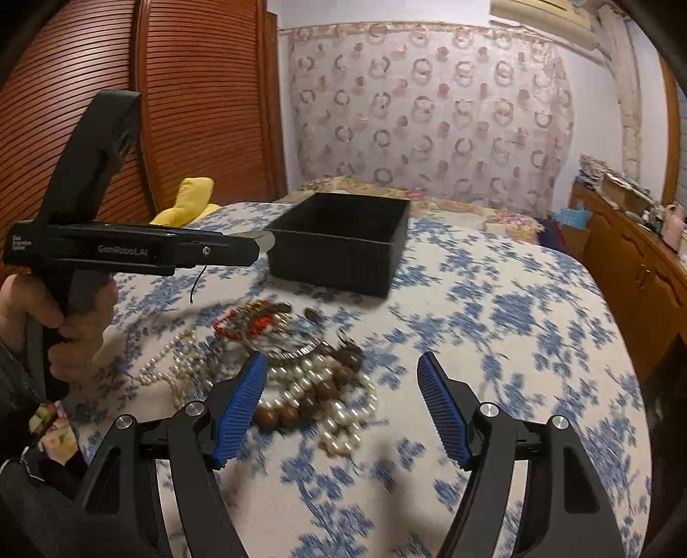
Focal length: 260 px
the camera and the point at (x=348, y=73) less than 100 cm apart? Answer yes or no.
No.
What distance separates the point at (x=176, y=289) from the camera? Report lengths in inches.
10.7
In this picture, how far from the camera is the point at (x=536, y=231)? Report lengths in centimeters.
100.4
